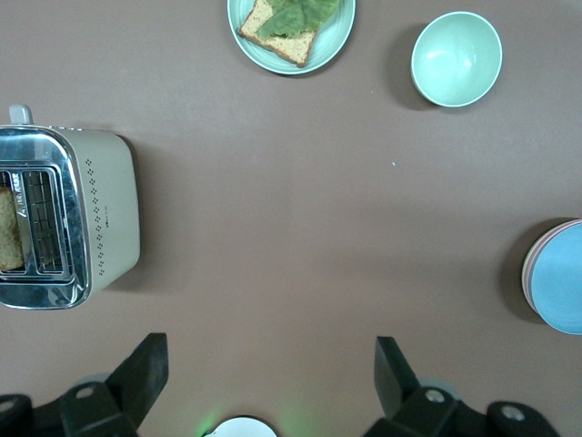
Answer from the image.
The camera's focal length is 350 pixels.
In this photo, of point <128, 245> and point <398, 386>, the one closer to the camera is point <398, 386>.
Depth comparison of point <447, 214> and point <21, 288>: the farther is point <447, 214>.
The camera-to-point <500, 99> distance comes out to 0.583 m.
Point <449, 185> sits 0.614 m from the camera.
